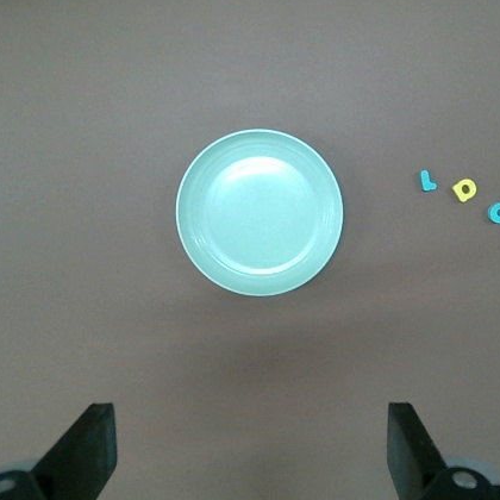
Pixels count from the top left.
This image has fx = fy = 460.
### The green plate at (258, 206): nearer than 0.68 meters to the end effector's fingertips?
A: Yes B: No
A

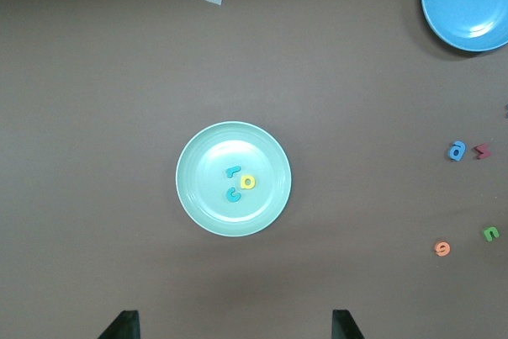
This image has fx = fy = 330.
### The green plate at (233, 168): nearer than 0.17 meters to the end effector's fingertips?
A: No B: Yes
A

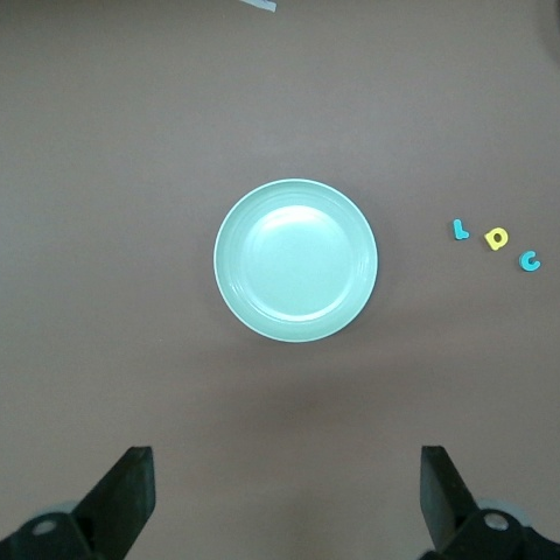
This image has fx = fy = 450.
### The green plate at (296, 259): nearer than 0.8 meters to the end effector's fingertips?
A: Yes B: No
A

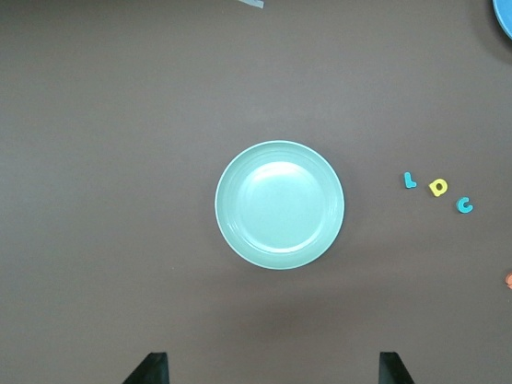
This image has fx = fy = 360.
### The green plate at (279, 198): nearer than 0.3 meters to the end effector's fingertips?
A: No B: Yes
A

